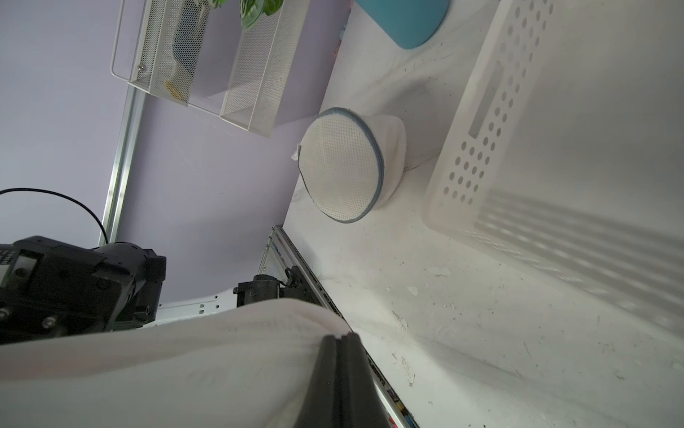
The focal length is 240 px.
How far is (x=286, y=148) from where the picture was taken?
719 millimetres

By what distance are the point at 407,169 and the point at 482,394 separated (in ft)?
0.909

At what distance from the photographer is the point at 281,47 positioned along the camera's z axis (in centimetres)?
48.9

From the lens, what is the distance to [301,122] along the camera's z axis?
71.3 cm

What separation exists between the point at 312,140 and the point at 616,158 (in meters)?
0.330

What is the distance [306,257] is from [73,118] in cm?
54.7

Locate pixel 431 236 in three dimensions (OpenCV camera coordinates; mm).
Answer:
(123, 28, 335)

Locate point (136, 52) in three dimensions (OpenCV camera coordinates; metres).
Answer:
(-0.415, -0.304, 0.477)

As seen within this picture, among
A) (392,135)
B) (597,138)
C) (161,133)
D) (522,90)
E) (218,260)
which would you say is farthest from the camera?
(218,260)

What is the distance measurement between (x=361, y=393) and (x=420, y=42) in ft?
1.547

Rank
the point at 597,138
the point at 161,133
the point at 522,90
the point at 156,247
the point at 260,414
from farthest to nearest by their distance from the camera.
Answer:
the point at 156,247 > the point at 161,133 > the point at 522,90 > the point at 597,138 > the point at 260,414

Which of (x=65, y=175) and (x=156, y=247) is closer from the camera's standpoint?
(x=65, y=175)

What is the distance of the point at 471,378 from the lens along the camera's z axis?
26.9 cm

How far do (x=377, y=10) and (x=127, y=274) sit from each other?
42.9cm

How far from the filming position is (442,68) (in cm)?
36.5

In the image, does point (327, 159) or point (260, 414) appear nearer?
point (260, 414)

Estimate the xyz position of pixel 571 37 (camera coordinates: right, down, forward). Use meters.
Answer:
(0.228, -0.163, 0.241)

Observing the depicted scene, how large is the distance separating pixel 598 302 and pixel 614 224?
0.061 m

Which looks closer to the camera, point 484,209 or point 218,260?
point 484,209

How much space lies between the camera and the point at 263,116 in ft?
1.712

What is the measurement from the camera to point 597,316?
0.203 metres

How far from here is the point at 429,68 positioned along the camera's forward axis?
0.386m

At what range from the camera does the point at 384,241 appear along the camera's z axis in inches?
15.82
